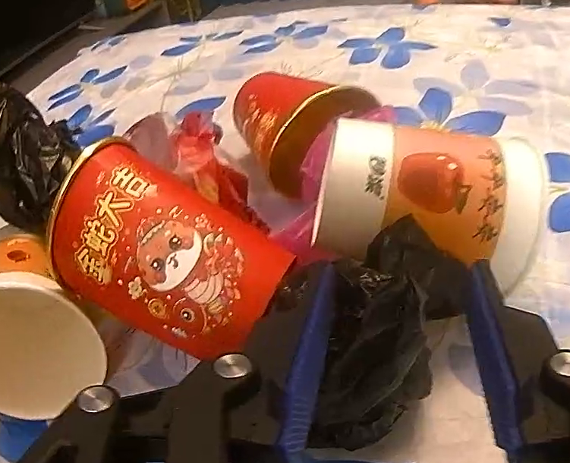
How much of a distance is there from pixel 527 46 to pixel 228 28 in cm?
37.4

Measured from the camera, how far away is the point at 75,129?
1.376 ft

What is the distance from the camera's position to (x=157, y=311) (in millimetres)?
153

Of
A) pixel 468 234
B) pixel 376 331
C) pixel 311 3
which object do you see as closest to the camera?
pixel 376 331

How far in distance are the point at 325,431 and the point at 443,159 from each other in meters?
0.102

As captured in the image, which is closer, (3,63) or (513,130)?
(513,130)

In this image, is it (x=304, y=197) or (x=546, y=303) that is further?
(x=304, y=197)

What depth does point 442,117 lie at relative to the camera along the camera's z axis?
31.7 centimetres

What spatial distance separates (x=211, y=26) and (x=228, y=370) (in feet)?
1.976

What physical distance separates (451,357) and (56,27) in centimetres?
199.6

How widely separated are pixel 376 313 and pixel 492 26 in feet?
1.458

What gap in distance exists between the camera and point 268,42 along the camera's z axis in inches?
19.55

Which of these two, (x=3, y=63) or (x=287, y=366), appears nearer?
(x=287, y=366)

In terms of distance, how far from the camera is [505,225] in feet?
0.499

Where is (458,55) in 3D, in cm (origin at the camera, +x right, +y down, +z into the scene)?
(15.9, -16.5, 39.4)

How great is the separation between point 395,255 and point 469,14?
46.1 cm

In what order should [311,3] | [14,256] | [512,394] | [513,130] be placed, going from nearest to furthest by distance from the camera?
[512,394]
[14,256]
[513,130]
[311,3]

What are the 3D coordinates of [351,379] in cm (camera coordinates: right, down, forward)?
(1.7, 4.2, 12.7)

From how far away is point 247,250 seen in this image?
6.07 inches

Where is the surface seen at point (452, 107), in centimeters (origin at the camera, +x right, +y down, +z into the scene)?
(12.4, -9.2, 32.5)

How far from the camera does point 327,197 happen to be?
0.160 m

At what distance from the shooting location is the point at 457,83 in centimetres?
35.2

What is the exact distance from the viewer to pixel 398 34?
45.6 cm
